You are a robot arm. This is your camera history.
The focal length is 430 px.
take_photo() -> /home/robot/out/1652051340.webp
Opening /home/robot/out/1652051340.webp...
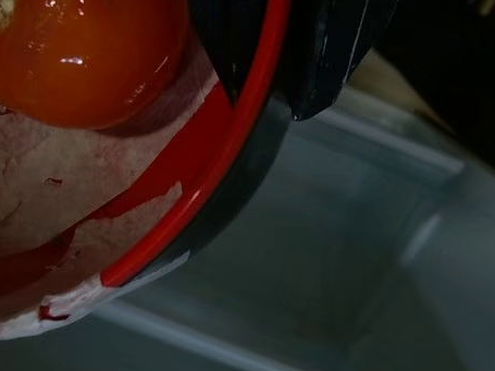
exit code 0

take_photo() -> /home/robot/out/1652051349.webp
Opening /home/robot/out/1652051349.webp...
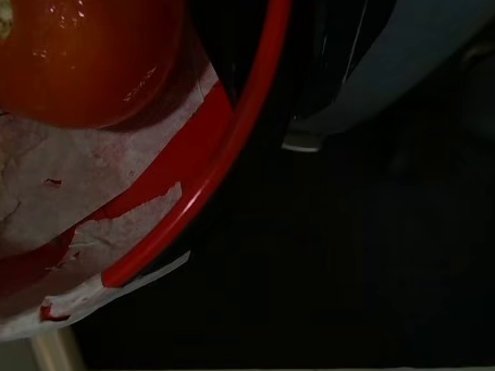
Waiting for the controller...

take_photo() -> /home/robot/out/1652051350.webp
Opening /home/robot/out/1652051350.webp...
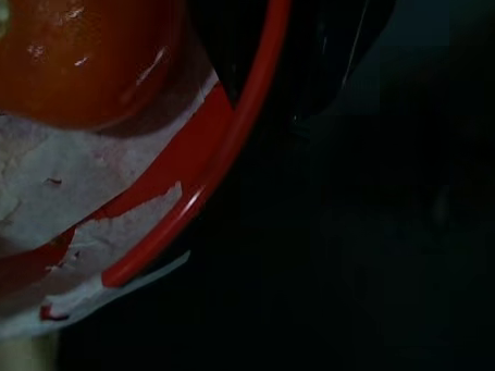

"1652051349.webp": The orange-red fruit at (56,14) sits 8.6 cm from the camera.
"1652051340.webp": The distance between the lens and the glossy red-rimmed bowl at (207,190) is 6.5 cm.
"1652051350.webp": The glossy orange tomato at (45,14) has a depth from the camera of 8.9 cm.
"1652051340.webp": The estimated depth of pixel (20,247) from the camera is 12.8 cm.
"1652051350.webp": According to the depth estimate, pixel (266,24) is 6.2 cm from the camera.
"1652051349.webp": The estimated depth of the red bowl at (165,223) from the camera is 6.6 cm.
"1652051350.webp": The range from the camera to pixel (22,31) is 9.2 cm.
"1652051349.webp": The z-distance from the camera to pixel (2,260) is 12.0 cm.
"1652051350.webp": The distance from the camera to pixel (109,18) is 9.1 cm.
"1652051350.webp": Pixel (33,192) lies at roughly 13.3 cm from the camera.
